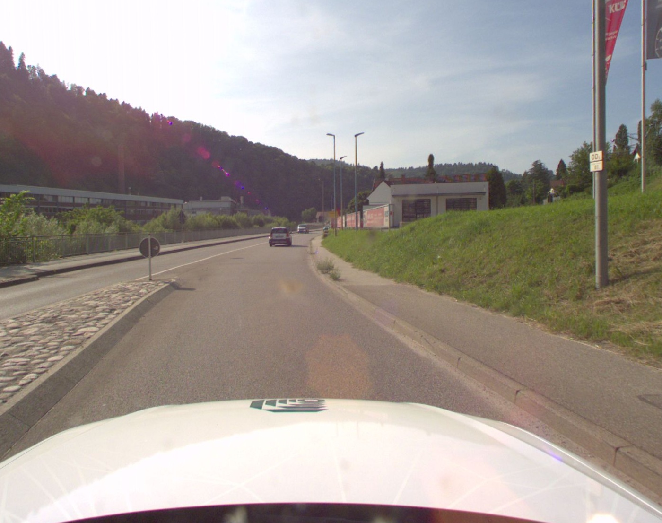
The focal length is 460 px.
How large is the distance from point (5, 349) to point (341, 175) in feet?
113

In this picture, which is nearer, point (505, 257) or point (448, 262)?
point (505, 257)

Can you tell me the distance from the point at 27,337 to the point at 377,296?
6.06 metres

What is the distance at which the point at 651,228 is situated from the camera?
765 centimetres

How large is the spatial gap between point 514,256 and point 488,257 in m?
0.73

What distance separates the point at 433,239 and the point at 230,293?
6111mm

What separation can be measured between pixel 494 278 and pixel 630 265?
2.26 metres

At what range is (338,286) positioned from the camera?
1112 cm

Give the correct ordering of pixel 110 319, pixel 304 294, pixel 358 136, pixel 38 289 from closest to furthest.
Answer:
pixel 110 319, pixel 304 294, pixel 38 289, pixel 358 136

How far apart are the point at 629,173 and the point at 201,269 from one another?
8219 cm

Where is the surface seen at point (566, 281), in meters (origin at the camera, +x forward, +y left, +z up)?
(7.16, -3.37, -0.26)

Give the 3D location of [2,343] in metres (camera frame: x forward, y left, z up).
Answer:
(5.61, 4.28, -1.05)

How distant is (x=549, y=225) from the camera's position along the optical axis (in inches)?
377

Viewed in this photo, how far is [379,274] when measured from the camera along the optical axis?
13.6 meters

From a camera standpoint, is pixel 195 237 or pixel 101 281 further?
pixel 195 237

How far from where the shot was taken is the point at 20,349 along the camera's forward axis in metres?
5.17

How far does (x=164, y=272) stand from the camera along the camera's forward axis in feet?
56.4

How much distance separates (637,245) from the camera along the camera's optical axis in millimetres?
7317

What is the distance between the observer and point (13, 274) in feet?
52.3

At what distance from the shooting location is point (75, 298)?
395 inches

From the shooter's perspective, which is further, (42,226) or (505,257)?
(42,226)

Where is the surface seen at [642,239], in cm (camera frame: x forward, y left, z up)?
(731, -452, 34)

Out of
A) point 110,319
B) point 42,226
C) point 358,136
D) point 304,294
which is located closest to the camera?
point 110,319
